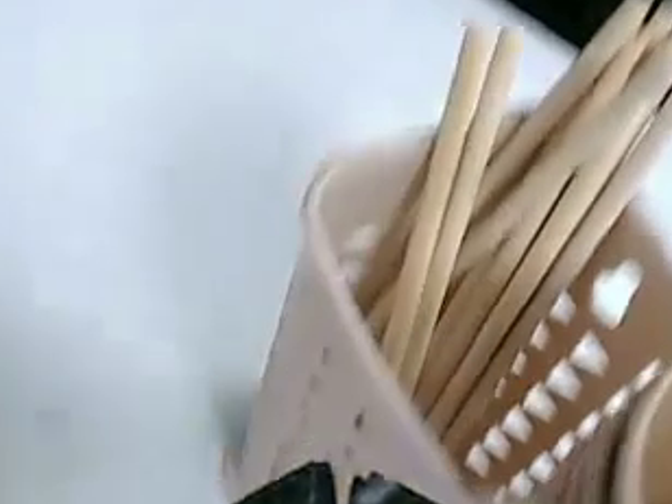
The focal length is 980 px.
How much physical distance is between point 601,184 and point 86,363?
0.19 meters

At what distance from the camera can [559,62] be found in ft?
1.50

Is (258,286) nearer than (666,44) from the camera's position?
No

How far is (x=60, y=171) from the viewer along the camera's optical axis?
36.4cm

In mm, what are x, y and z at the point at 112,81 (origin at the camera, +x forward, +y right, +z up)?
(392, -85, 64)

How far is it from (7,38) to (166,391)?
0.518ft

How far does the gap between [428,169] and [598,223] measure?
3.8 cm

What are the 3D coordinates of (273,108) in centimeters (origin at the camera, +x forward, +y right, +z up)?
(40.3, -2.4, 5.7)

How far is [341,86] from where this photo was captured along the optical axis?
1.372ft

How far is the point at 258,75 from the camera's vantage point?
41.1 cm

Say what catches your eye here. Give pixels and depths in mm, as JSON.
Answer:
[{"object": "cream perforated basket", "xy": [321, 393], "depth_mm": 206}]

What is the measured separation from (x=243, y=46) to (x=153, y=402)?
165 millimetres

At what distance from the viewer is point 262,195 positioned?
1.240ft

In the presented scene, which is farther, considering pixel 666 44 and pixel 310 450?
pixel 310 450

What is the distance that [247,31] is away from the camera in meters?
0.42

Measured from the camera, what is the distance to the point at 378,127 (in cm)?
41.0

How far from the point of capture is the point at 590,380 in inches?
9.22

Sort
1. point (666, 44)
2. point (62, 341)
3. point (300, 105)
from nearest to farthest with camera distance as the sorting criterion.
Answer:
1. point (666, 44)
2. point (62, 341)
3. point (300, 105)
